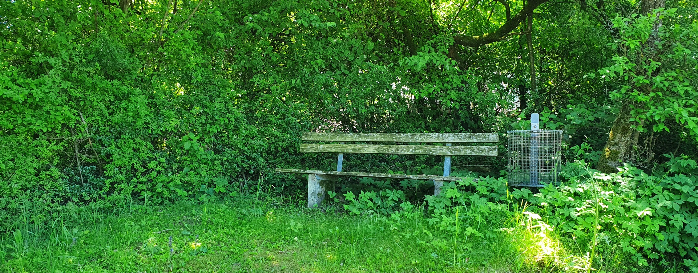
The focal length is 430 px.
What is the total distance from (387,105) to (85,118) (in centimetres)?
350

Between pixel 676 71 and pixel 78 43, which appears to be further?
pixel 78 43

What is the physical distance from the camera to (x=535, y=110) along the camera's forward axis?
5.66 meters

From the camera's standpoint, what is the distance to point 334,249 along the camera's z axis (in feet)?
10.8

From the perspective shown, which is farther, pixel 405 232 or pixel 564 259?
pixel 405 232

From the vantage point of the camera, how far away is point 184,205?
170 inches

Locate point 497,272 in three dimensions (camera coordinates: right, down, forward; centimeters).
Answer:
(102, 93, 291)

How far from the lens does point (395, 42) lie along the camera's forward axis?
634 cm

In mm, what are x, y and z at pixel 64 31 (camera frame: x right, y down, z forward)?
(-2818, -1038, 4211)

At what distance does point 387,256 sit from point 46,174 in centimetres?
335

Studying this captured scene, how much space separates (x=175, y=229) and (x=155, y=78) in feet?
6.30

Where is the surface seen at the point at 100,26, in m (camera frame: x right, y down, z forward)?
(-2.65, -1.17, 4.53)

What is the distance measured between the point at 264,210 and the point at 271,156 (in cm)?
112

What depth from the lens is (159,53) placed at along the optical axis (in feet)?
16.0

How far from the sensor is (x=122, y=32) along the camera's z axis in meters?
4.52

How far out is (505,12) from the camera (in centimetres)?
703

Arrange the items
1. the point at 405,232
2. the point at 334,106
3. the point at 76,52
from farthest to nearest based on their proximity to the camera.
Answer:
1. the point at 334,106
2. the point at 76,52
3. the point at 405,232

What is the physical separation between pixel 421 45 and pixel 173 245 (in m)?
4.35

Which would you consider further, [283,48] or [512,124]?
[283,48]

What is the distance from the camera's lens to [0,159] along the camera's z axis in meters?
3.78

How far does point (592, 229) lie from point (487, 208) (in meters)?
0.77

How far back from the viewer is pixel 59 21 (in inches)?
163

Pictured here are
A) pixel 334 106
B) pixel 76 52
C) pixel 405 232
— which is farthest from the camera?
pixel 334 106
